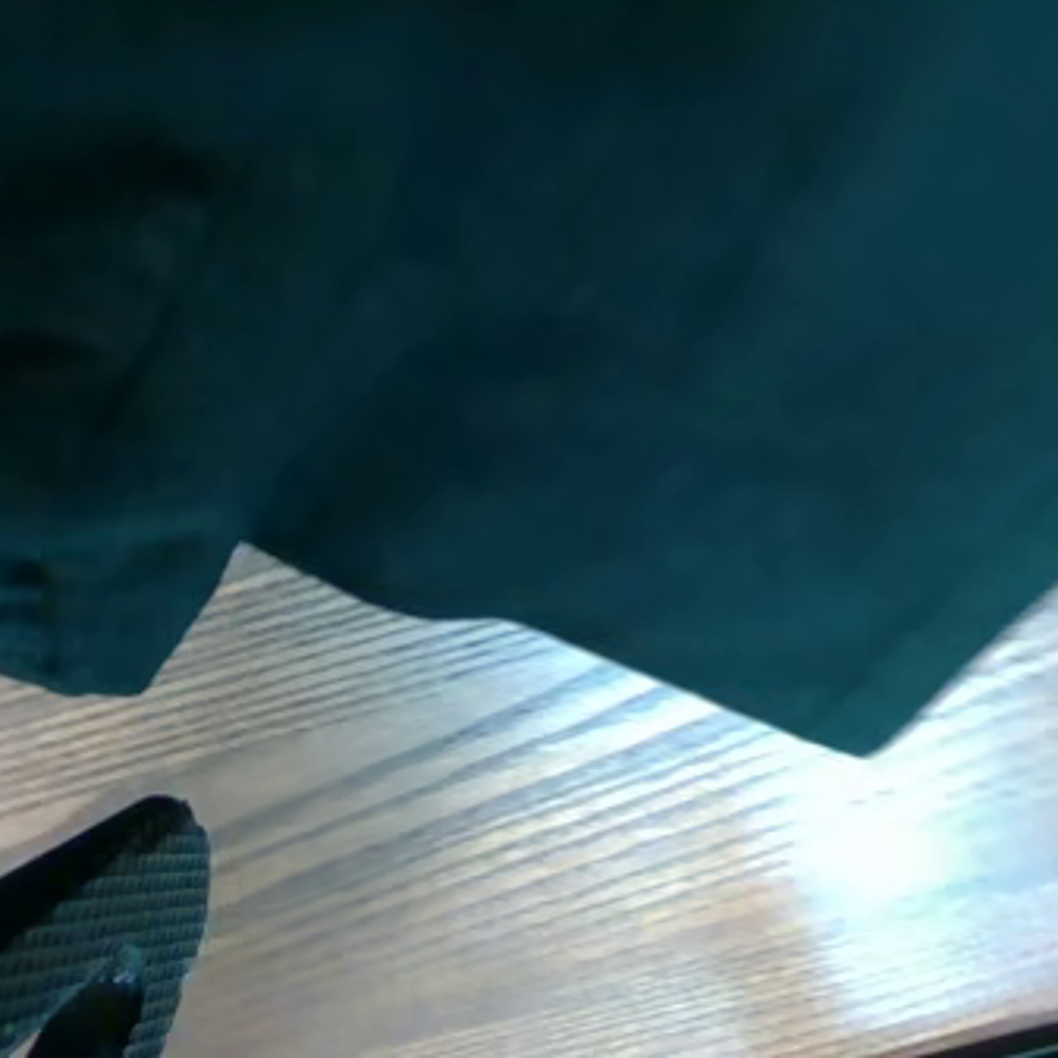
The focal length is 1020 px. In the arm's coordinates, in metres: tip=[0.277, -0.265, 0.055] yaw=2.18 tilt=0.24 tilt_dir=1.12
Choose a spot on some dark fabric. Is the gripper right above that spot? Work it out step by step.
Dark fabric: at (667, 287)
Where the gripper would land: (591, 460)
Error right in the picture ≈ 0.010 m
Error up in the picture ≈ 0.027 m
Picture right, in the arm's axes = (cos(yaw), sin(yaw)) = (cos(2.18), sin(2.18)) = (-0.572, 0.820)
Picture up, in the arm's axes = (-sin(yaw), cos(yaw)) = (-0.820, -0.572)
Move = error right * picture right + error up * picture up = 0.010 * (-0.572, 0.820) + 0.027 * (-0.820, -0.572) = (-0.028, -0.007) m
Goal = tip + move = (0.277, -0.265) + (-0.028, -0.007) = (0.249, -0.272) m
Distance to move = sqrt((-0.028)^2 + (-0.007)^2) = 0.029 m
Lined up (within 0.02 m)? 0.029 >= 0.02, so no
